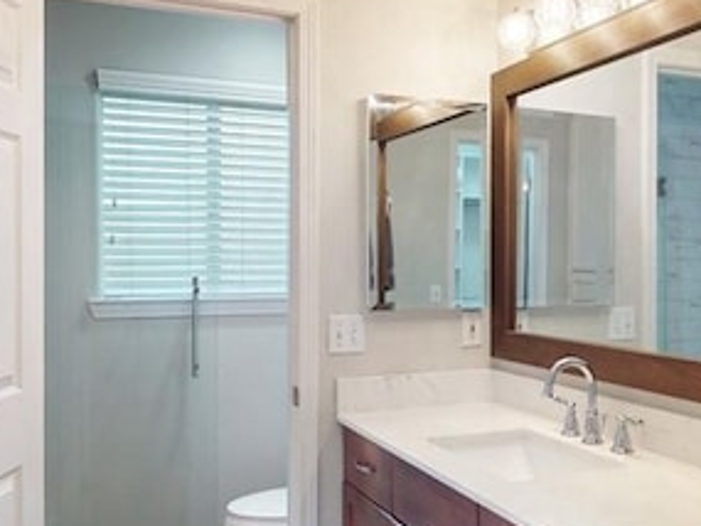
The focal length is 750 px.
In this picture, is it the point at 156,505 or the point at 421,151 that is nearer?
the point at 421,151

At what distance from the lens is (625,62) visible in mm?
1888

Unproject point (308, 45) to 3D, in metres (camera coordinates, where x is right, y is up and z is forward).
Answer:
(-0.12, 0.65, 2.27)

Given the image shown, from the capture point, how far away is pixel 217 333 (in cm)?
322

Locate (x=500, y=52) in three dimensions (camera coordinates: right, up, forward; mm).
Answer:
(500, 695, 2443)

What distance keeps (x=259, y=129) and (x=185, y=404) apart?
119 cm

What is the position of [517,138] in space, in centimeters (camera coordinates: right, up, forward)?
(54, 40, 235)

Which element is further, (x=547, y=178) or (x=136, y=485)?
(x=136, y=485)

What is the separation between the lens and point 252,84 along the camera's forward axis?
3.21 m

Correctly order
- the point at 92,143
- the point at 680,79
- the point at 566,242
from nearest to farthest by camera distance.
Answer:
the point at 680,79, the point at 566,242, the point at 92,143

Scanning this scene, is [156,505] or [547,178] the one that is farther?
[156,505]

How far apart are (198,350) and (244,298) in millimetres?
284

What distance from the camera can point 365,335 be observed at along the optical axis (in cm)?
232

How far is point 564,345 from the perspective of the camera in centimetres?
209

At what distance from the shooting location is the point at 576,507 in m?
1.37

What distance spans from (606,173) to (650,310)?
427 millimetres

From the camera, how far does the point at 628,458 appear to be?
5.65ft

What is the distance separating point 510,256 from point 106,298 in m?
1.63

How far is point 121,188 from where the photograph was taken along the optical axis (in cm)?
311

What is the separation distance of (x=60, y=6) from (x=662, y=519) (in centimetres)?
279

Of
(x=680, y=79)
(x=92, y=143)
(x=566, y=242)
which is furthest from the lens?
(x=92, y=143)

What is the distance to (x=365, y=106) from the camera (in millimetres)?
2316

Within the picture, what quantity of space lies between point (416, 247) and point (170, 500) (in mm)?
1571
